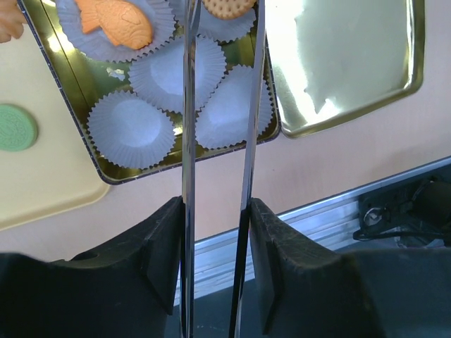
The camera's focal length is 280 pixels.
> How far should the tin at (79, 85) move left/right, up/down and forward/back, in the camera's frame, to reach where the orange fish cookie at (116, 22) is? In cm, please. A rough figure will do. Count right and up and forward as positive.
(3, 5, 0)
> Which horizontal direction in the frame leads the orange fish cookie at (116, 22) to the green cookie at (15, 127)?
left
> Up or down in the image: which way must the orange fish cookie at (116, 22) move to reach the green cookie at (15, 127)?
down
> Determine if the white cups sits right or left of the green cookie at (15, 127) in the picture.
right
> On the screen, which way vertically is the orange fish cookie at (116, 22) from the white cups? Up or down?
up
